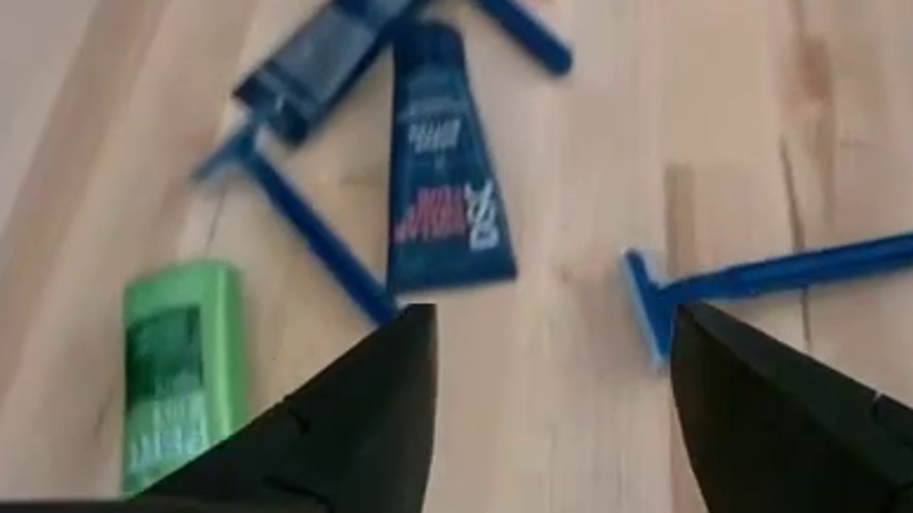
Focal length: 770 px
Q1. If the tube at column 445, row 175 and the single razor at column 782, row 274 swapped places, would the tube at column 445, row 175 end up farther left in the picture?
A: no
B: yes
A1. A

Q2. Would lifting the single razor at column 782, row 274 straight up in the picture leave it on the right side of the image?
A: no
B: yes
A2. B

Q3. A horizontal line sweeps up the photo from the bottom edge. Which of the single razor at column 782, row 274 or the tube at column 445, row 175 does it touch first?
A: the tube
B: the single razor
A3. B

